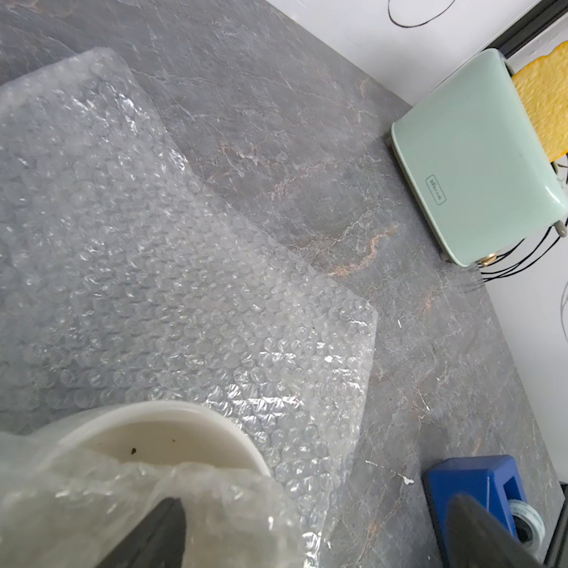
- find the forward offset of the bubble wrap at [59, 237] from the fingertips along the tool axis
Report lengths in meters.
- 0.111 m forward.
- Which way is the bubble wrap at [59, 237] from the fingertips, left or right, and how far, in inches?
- It's 5.0 in left.
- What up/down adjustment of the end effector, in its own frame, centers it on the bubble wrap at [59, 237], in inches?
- Move 1.5 in up.
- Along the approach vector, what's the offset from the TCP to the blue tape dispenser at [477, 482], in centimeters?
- About 15.0 cm along the axis.
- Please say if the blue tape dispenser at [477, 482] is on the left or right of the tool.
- Hmm, right.
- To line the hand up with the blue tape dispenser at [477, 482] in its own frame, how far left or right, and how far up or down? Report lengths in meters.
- Move 0.146 m right and 0.180 m down.
